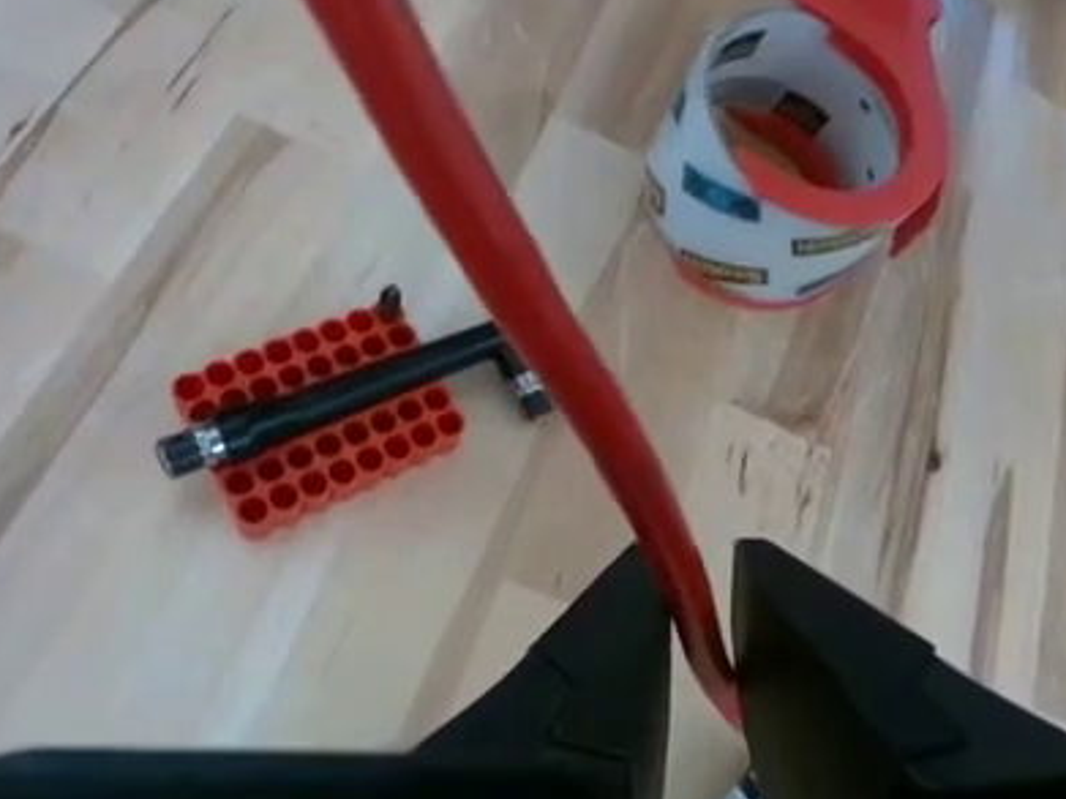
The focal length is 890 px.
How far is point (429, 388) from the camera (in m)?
0.245
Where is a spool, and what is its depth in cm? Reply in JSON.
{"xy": [802, 137], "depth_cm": 33.3}
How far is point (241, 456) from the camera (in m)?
0.218
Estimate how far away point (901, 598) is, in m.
0.281
